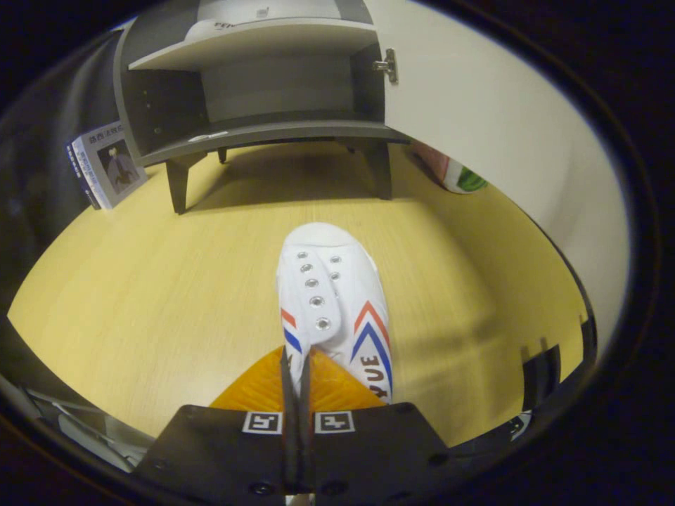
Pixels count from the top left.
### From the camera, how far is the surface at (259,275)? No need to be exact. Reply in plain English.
The camera is 9in from the surface at (259,275).

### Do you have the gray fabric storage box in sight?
No.

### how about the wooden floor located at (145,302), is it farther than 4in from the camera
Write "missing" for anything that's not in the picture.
Yes.

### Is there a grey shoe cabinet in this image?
Yes.

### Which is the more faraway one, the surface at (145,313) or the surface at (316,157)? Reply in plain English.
The surface at (316,157) lies farther out.

